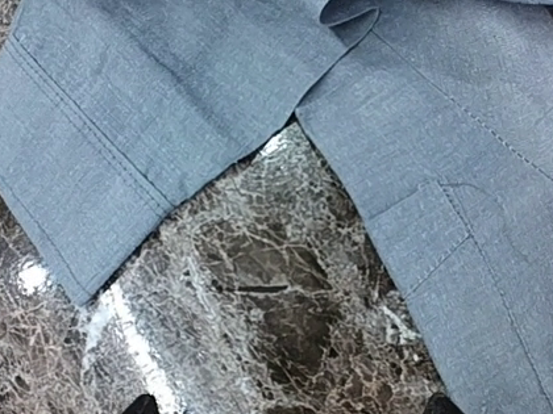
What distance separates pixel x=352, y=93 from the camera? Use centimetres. 16.4 centimetres
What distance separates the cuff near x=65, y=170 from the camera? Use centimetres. 16.5 centimetres
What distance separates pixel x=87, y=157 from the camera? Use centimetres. 16.5 centimetres
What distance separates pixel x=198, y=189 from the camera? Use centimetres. 16.4 centimetres
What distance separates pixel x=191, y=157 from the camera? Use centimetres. 16.6 centimetres
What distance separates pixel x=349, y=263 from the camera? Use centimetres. 15.5 centimetres
